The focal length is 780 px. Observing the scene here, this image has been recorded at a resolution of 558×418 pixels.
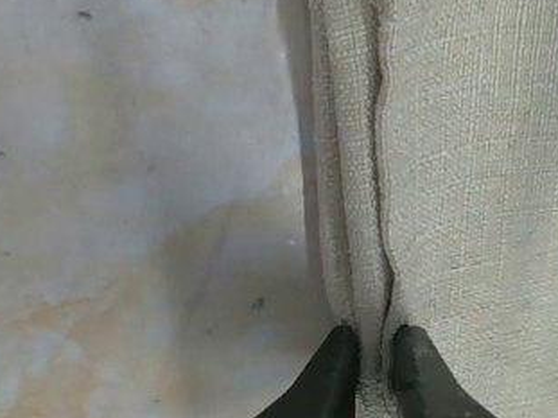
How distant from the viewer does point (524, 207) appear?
15.0 centimetres

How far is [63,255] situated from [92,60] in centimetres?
3.1

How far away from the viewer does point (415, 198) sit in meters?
0.14

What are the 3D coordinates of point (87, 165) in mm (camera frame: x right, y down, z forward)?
(-29, -7, 126)

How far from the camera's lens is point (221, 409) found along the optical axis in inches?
5.80

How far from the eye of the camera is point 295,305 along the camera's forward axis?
145 mm

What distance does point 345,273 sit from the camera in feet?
0.47

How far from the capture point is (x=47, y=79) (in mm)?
121

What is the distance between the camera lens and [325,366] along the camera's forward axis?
119mm

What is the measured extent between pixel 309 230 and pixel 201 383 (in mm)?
35

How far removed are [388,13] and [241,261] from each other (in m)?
0.05

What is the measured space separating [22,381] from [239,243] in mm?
43

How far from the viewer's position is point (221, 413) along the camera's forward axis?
14.8 cm

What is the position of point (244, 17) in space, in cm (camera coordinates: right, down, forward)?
(-0.5, -3.0, 12.6)

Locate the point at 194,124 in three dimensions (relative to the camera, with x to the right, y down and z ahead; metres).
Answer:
(-0.013, -0.014, 0.129)

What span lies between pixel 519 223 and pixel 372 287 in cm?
3.4

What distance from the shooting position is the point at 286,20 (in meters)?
0.13
